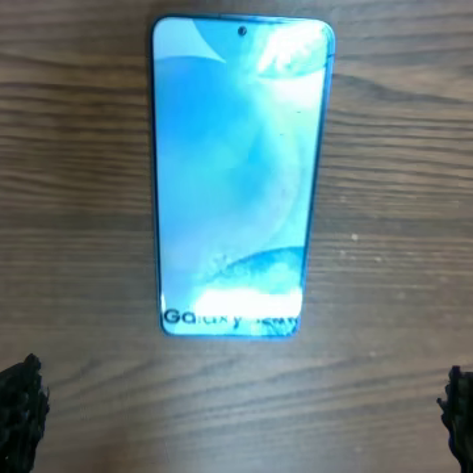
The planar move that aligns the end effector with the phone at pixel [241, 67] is 0.003m to the left and 0.058m up.
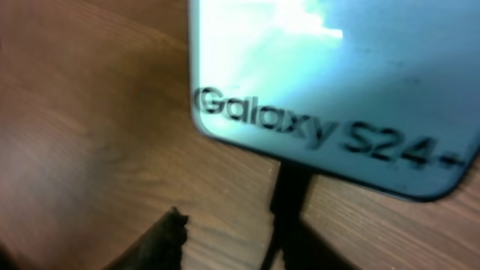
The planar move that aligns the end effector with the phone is 0.024m to the right and 0.058m up.
